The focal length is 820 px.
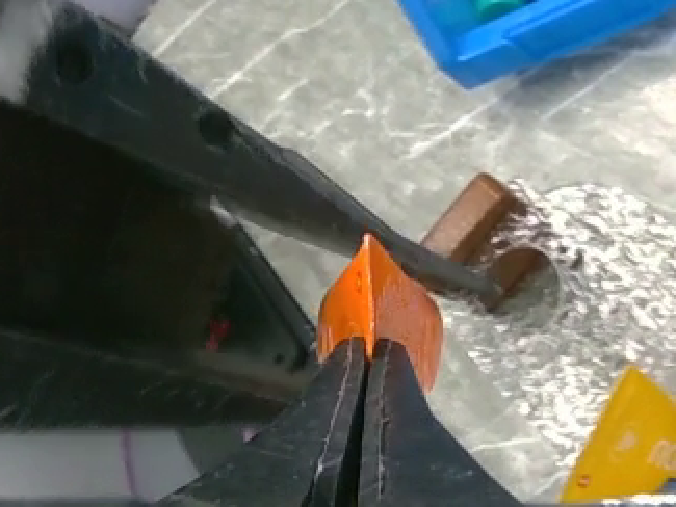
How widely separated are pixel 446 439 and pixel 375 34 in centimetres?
47.3

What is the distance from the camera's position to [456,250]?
36.9cm

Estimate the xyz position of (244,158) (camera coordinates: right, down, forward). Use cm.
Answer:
(-2.1, -2.1, 18.8)

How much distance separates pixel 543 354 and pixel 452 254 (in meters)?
0.089

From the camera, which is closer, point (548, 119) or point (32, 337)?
point (32, 337)

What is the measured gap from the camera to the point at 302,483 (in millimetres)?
83

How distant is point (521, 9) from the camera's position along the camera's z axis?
1.332 feet

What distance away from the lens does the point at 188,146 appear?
0.180m

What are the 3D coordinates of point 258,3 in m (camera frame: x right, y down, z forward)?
(-0.058, -0.186, 0.615)

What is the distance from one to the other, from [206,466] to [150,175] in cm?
38.7

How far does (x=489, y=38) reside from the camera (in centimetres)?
41.6

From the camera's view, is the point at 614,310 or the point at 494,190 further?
the point at 614,310

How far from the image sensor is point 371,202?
0.510 metres

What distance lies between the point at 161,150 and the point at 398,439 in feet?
0.341

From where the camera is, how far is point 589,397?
398 mm

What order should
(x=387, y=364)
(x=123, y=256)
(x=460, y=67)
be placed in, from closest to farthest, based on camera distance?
(x=387, y=364) → (x=123, y=256) → (x=460, y=67)

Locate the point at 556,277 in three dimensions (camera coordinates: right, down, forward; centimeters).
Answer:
(11.4, 1.3, 42.2)

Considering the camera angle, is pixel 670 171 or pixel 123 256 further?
pixel 670 171

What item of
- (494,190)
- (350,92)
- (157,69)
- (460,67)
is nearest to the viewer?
(157,69)

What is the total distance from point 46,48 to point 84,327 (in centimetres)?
6.4

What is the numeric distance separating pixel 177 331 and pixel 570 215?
271 millimetres

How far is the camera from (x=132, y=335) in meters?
0.201

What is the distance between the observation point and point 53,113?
0.162 meters
